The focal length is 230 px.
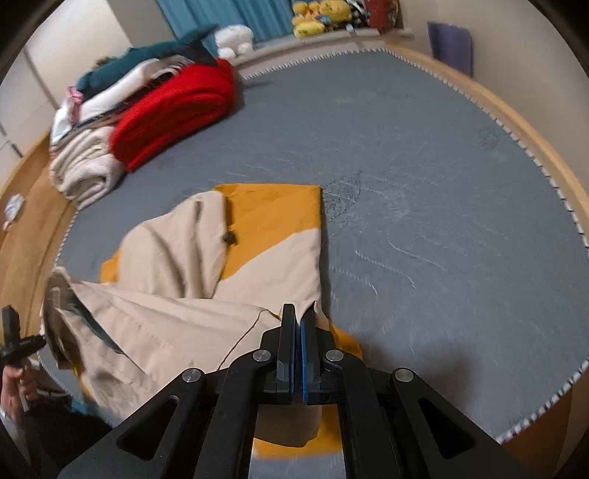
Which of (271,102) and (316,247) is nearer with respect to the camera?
(316,247)

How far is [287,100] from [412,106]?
0.41 metres

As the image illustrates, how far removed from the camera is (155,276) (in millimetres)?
318

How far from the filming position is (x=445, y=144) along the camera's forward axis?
36.1cm

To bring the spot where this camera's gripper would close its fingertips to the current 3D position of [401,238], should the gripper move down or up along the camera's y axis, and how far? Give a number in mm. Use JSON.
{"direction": "up", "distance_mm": 53}

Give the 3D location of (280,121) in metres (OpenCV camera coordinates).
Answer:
(-0.041, -0.361, 0.567)

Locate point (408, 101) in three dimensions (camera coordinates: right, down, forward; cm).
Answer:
(31.2, -40.8, 47.4)

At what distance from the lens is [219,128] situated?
67.8 centimetres

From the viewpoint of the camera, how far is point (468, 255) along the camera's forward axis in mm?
251

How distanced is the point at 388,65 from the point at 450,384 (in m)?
1.07

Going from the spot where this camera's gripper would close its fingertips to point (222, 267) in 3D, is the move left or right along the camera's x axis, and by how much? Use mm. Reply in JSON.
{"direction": "left", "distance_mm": 112}

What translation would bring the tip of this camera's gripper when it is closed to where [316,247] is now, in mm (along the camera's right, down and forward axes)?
(27, -41, 171)

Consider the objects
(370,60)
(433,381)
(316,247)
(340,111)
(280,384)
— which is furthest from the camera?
(370,60)

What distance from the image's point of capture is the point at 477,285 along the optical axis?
8.99 inches

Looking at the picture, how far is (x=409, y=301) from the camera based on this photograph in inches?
9.94

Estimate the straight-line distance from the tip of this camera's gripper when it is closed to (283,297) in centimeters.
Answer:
15.2

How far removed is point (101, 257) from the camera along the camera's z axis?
538mm

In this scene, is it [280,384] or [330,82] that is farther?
[330,82]

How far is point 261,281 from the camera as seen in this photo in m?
0.30

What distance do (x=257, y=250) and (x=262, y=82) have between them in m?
0.95

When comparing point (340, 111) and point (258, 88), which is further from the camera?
point (258, 88)

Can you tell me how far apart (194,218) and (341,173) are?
10.85 inches

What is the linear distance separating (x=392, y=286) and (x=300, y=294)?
11.8 cm

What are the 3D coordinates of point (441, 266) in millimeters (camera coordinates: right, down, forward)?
(194, 21, 260)

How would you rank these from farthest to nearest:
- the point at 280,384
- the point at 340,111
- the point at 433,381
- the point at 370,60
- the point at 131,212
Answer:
the point at 370,60 → the point at 131,212 → the point at 340,111 → the point at 433,381 → the point at 280,384

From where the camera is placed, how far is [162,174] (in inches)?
25.30

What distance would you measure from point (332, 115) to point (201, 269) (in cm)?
48.4
